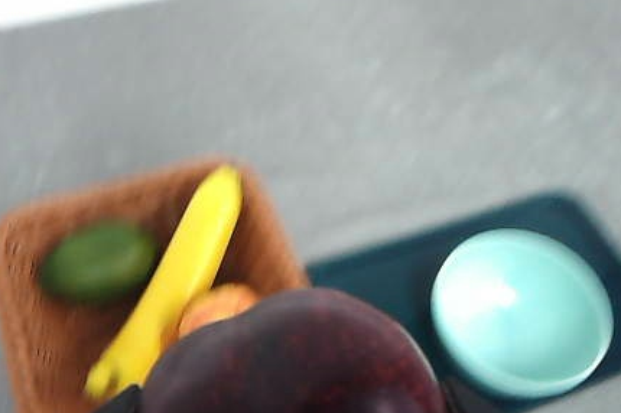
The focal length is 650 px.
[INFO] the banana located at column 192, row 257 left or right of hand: Left.
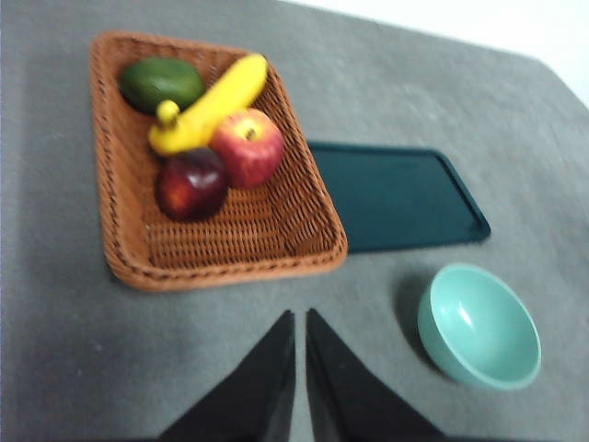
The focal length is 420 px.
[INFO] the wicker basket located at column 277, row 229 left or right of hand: Left.
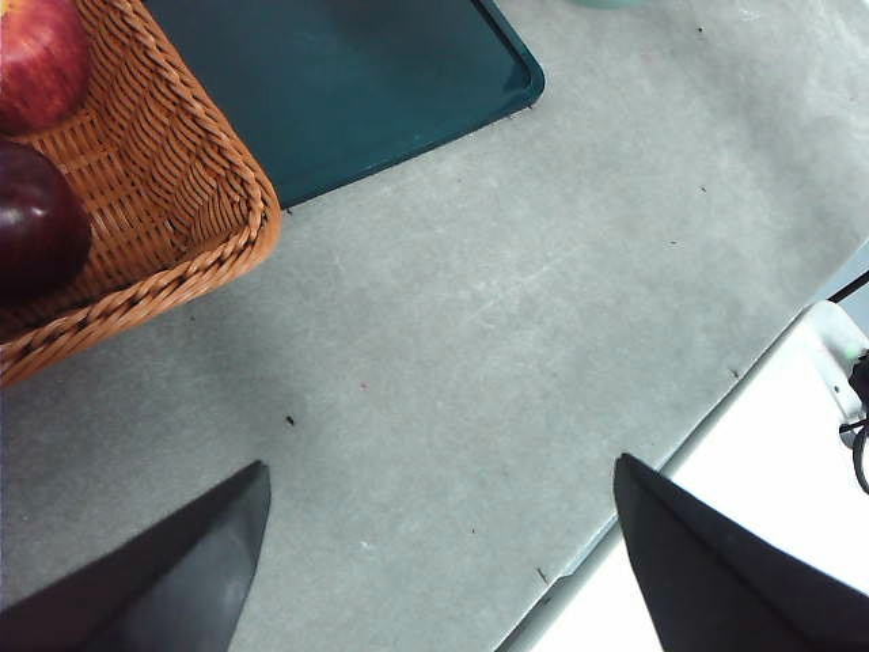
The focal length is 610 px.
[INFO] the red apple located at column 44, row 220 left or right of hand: Left.
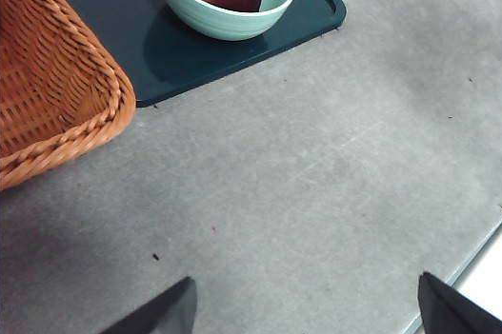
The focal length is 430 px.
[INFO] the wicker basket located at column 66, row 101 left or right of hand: Left.
